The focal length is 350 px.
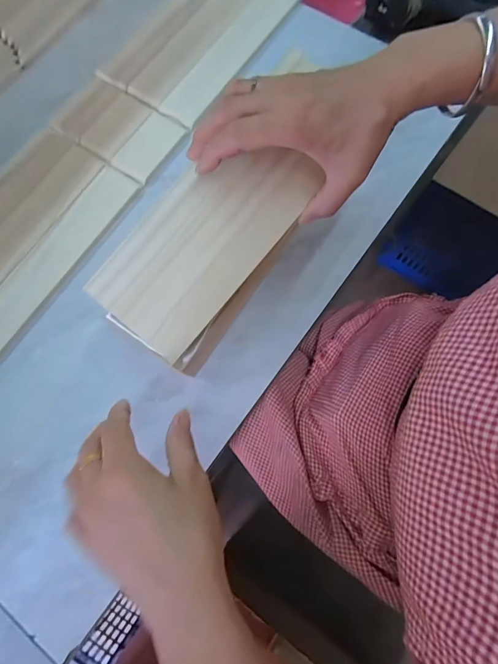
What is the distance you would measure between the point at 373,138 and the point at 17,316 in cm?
40.6

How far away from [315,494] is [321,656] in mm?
804

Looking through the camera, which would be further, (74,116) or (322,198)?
(74,116)

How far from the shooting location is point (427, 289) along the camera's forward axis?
1039 millimetres

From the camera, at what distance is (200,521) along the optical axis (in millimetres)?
213

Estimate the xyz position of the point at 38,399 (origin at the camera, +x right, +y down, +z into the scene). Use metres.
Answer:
(-0.233, 0.075, 0.390)

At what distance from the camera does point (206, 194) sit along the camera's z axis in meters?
0.296

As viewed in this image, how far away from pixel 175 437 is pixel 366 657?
988 mm

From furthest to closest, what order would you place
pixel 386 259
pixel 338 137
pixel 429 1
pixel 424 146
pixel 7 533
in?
pixel 386 259
pixel 429 1
pixel 424 146
pixel 7 533
pixel 338 137

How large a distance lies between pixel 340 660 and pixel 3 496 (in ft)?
3.024

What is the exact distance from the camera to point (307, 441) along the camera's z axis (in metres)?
0.385

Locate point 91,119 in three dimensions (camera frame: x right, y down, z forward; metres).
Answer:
(-0.213, -0.287, 0.473)

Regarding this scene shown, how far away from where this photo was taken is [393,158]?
427mm

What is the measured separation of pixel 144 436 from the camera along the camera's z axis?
1.194 feet

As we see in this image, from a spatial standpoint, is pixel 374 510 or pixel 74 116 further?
pixel 74 116

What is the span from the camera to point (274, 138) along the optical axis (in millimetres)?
259

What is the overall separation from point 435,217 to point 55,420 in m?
0.878

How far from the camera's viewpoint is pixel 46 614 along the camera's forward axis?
33.7cm

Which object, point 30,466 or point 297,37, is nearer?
point 30,466

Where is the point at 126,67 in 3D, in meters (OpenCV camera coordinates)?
(-0.171, -0.367, 0.487)

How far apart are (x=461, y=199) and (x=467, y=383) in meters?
0.720

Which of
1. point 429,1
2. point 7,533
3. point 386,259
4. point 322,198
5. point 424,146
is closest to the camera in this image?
point 322,198

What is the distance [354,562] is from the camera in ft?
1.083
